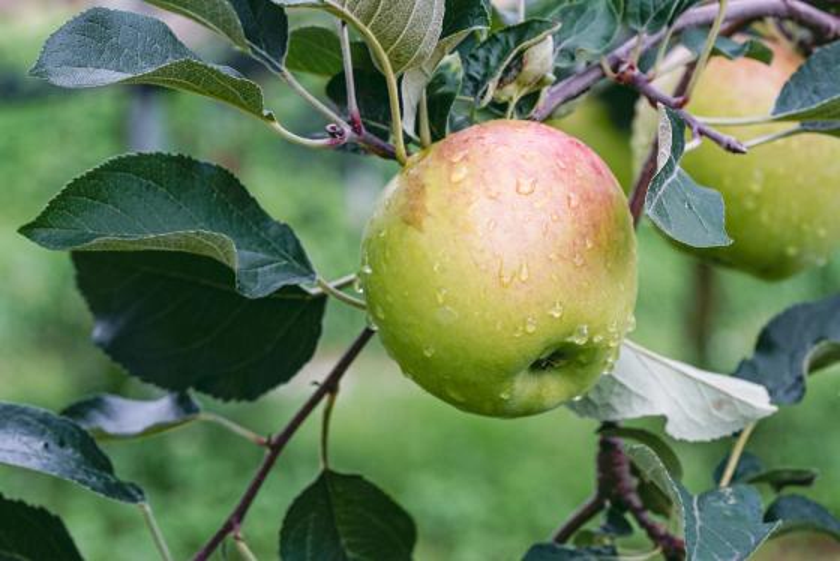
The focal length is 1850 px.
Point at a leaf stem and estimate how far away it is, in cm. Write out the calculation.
Location: (233, 428)
Endpoints: (200, 413), (267, 443)
Size in pixels = sqrt((267 - 200)^2 + (443 - 413)^2) = 73 px
Real size ≈ 2.3 cm
Depth = focal length * real size / size in pixels = 1850 * 2.3 / 73 = 58.3 cm
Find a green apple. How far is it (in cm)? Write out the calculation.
Location: (501, 267)
Endpoints: (495, 414), (507, 120)
Size in pixels = sqrt((507 - 495)^2 + (414 - 120)^2) = 294 px
Real size ≈ 7.1 cm
Depth = focal length * real size / size in pixels = 1850 * 7.1 / 294 = 44.7 cm
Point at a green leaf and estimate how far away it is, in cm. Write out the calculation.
Location: (174, 218)
Endpoints: (57, 197), (303, 251)
Size in pixels = sqrt((303 - 57)^2 + (251 - 197)^2) = 252 px
Real size ≈ 6.7 cm
Depth = focal length * real size / size in pixels = 1850 * 6.7 / 252 = 49.2 cm
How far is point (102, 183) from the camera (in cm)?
48.2
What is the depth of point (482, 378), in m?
0.452
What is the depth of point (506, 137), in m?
0.456
